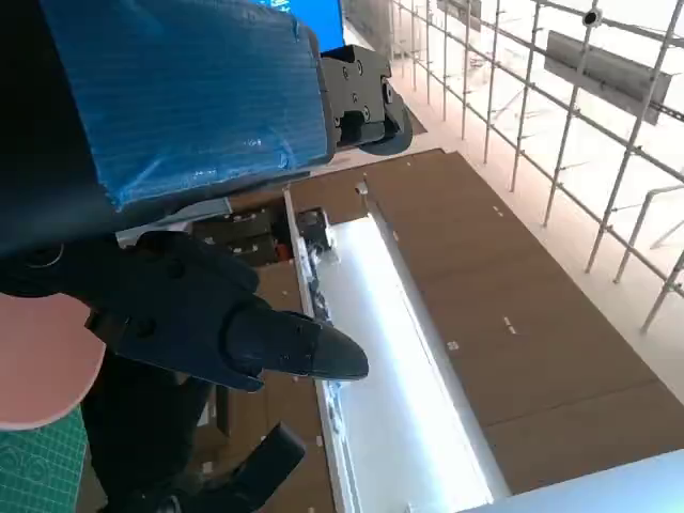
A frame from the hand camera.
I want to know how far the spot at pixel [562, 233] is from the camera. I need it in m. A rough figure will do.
3.10 metres

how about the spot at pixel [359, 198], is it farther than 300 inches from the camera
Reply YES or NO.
NO

